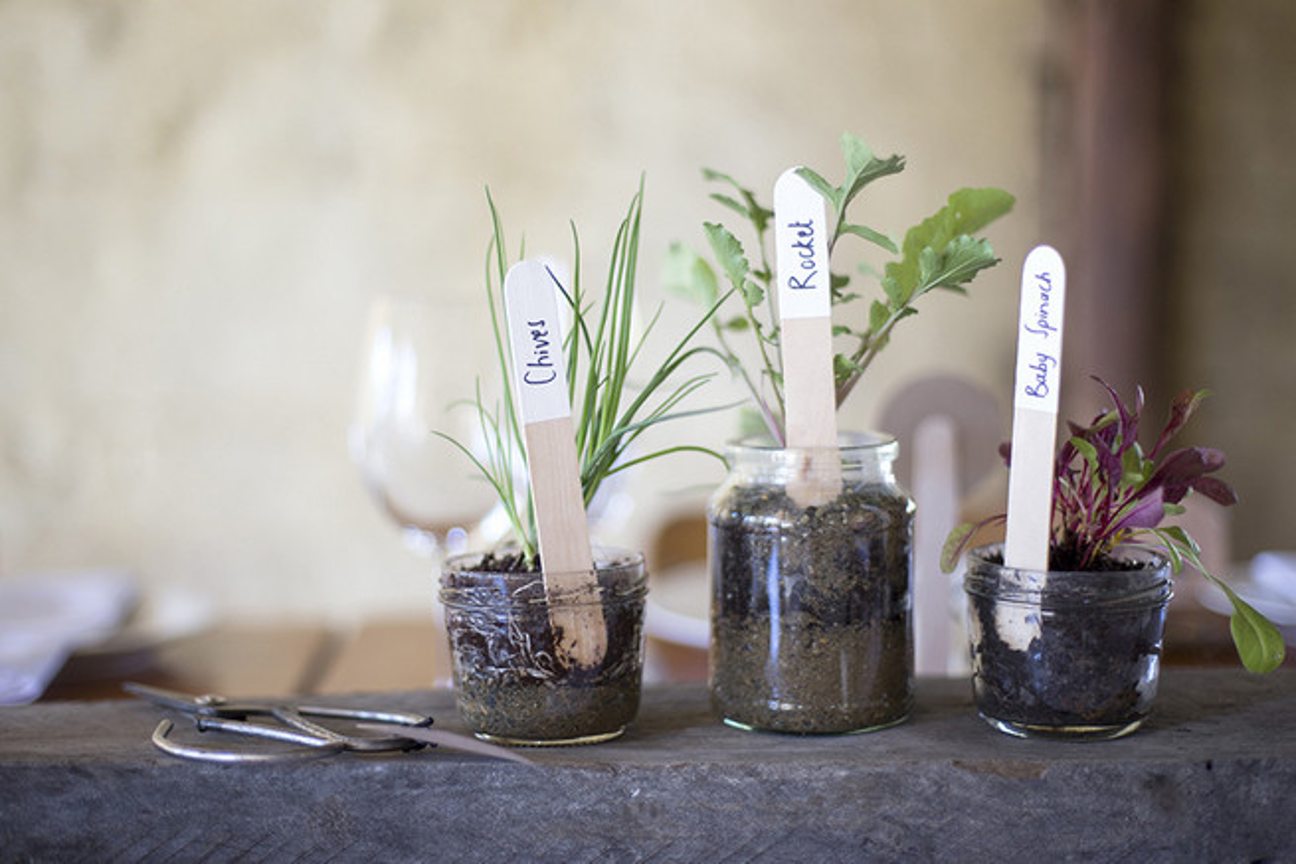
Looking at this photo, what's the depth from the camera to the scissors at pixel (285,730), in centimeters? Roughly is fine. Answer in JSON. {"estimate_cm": 67}
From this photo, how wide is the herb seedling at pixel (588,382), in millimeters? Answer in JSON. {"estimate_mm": 89}
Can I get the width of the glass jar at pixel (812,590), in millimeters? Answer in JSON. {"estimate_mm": 68}
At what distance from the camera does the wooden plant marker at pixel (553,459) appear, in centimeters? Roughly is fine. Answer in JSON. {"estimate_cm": 66}
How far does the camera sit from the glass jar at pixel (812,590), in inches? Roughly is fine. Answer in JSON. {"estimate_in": 26}
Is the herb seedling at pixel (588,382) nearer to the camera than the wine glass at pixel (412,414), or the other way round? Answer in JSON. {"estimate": "herb seedling"}
